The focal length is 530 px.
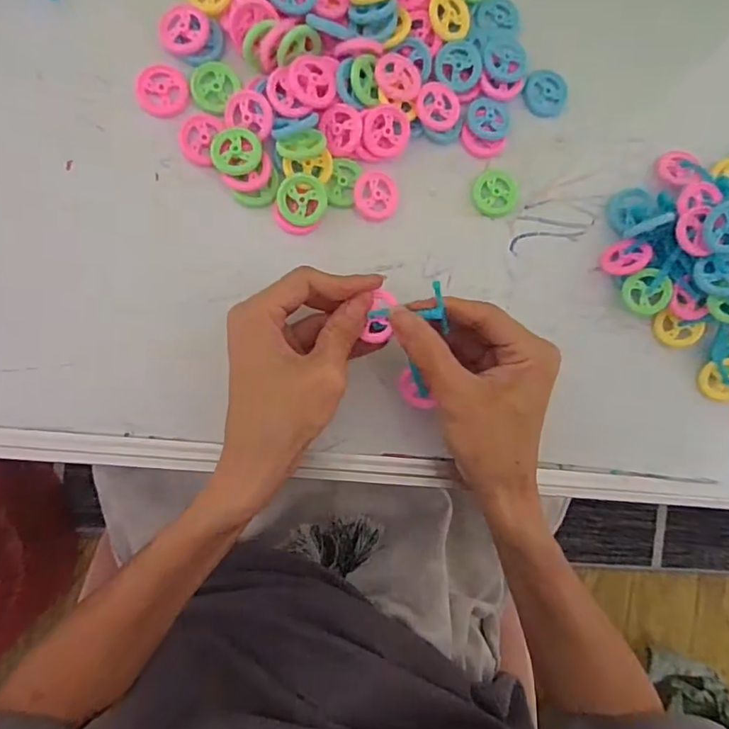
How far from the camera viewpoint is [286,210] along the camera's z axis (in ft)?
1.07

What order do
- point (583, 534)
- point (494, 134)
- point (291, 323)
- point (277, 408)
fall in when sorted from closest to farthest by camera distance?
point (277, 408) → point (291, 323) → point (494, 134) → point (583, 534)

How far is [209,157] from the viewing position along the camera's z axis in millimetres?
323

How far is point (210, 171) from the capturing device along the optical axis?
323 mm

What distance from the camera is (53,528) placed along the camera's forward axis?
710mm

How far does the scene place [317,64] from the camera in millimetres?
323

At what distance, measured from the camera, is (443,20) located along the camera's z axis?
345 millimetres

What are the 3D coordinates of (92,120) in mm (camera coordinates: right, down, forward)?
(-160, -143, 318)

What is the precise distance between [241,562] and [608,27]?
49.5cm

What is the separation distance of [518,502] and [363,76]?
0.879ft

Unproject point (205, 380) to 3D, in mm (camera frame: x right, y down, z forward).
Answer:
(-98, 10, 324)

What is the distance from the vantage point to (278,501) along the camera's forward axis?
1.518ft

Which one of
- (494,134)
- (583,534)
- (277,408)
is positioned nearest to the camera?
(277,408)

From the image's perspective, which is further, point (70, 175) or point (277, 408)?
point (70, 175)

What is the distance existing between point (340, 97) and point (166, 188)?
11.8 centimetres

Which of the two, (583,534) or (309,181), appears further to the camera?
(583,534)

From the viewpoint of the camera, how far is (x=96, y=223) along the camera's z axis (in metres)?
0.32

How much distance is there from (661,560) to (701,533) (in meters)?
0.08

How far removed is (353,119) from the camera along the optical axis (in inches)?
12.89

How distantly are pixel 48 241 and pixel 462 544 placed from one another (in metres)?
0.40

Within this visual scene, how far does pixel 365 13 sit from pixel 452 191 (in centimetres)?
11.6

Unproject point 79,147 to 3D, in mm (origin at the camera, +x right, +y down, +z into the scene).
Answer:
(-168, -127, 317)
